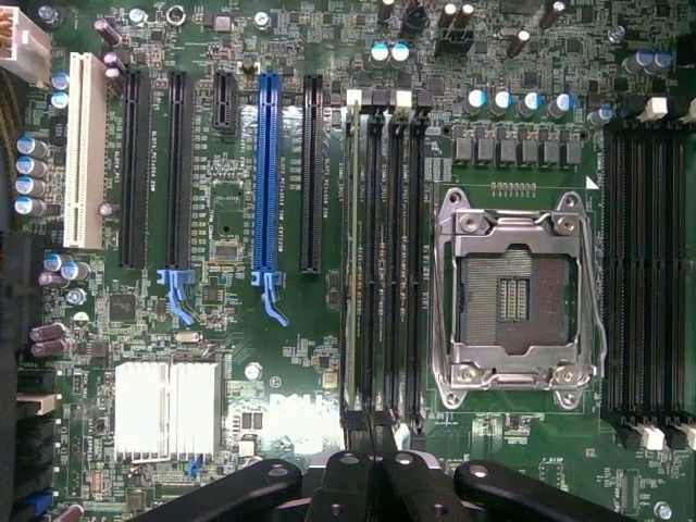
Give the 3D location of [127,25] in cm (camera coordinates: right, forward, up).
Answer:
(-10.4, 20.1, 11.4)

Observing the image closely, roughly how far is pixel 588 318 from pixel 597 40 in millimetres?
135

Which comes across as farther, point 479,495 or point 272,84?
point 272,84

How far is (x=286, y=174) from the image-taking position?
201mm

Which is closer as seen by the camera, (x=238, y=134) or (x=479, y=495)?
(x=479, y=495)

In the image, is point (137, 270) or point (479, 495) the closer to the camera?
point (479, 495)

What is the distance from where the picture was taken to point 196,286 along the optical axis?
19.9 centimetres

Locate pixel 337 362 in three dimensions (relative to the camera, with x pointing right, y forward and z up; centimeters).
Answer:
(-0.4, 20.0, -4.5)

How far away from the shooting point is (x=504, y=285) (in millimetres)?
200

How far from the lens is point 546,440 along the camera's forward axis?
20.2cm

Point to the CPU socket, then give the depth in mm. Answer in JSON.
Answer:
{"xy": [516, 288], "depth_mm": 200}

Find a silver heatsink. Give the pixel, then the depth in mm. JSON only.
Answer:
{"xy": [166, 408], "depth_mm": 189}

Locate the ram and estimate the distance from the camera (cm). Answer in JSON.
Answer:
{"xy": [349, 250], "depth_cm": 19.9}

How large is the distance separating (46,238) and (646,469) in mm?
302

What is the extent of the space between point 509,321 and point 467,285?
26 millimetres

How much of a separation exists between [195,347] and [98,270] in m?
0.06

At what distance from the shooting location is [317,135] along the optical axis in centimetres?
20.0

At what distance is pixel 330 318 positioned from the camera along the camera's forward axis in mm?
200

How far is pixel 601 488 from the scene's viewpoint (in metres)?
0.20

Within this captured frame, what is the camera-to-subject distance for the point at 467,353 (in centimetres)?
19.7
